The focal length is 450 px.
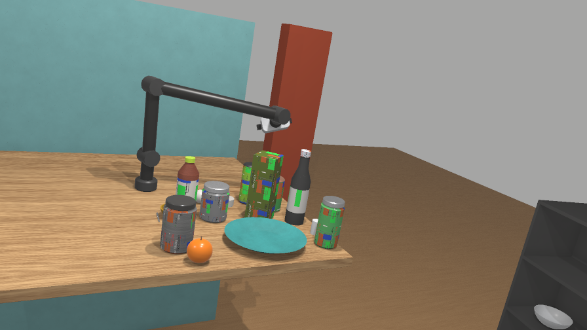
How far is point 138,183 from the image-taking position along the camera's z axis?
4.765ft

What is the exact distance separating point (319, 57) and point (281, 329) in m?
1.465

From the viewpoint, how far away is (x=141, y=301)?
6.721 ft

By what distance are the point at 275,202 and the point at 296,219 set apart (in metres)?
0.083

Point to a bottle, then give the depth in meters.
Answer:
(299,191), 1.367 meters

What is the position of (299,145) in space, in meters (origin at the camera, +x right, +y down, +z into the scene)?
(0.036, -0.117, 2.655)

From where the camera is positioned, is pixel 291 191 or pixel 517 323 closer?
pixel 291 191

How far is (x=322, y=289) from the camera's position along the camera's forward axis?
8.905 ft

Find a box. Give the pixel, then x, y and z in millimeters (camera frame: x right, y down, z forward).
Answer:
[263, 184], at (-88, 59, 1335)

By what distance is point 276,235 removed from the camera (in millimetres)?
1292

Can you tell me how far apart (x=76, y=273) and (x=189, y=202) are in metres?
0.282

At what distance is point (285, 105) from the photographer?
2.536 m

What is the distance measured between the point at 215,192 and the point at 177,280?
32.3 cm

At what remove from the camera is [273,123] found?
159.6cm

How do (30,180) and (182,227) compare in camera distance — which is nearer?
(182,227)

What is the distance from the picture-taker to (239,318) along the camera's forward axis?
2305 millimetres

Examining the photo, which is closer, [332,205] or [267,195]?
[332,205]

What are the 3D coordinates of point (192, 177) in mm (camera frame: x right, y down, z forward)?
(-299, 38, 1352)

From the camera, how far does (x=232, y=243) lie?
1.204 metres

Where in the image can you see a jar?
(329, 222)

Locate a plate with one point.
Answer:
[265,235]
